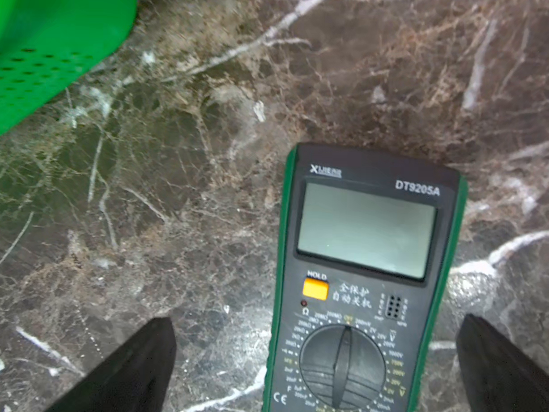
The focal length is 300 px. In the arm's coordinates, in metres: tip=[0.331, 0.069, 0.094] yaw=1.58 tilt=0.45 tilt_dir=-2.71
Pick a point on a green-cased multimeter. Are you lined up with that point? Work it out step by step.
Green-cased multimeter: at (363, 262)
Spot straight below the gripper: (338, 267)
Error right in the picture ~ 0.012 m
Error up in the picture ~ 0.003 m
Picture right, in the arm's axes = (cos(yaw), sin(yaw)) = (cos(1.58), sin(1.58)) = (-0.009, 1.000)
Picture up, in the arm's axes = (-sin(yaw), cos(yaw)) = (-1.000, -0.009)
Move = error right * picture right + error up * picture up = 0.012 * (-0.009, 1.000) + 0.003 * (-1.000, -0.009) = (-0.003, 0.012) m
New position = tip + move = (0.331, 0.069) + (-0.003, 0.012) = (0.328, 0.081) m
Length of the move = sqrt((-0.003)**2 + 0.012**2) = 0.012 m
Lined up (within 0.02 m)? 0.012 < 0.02, so yes
